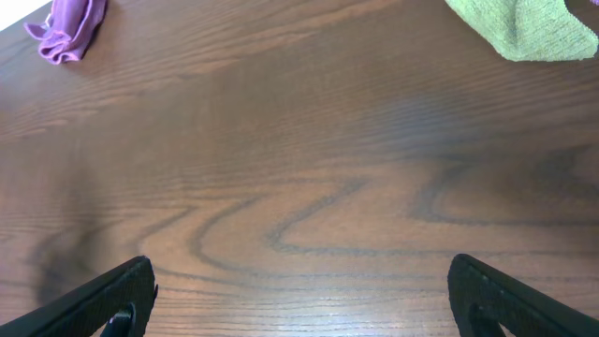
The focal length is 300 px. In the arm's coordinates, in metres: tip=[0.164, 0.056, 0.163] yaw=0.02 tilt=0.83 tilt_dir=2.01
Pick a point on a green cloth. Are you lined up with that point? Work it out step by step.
Green cloth: pixel (533, 32)
Where the gripper would land if lowered vertically: (385, 270)
Offset right in the picture ≈ 0.127 m
Offset up in the picture ≈ 0.171 m
Picture right, in the arm's axes = (cos(yaw), sin(yaw)) = (cos(0.02), sin(0.02)) = (1.000, 0.020)
Picture up, in the arm's axes = (-sin(yaw), cos(yaw)) = (-0.020, 1.000)
Move = offset right × picture right + offset up × picture up = 0.127 × (1.000, 0.020) + 0.171 × (-0.020, 1.000) = (0.124, 0.174) m
Goal = tip + move = (0.164, 0.056) + (0.124, 0.174) = (0.288, 0.230) m
Distance to move = √(0.124² + 0.174²) = 0.214 m
Lined up (within 0.02 m)? 0.214 ≥ 0.02, so no
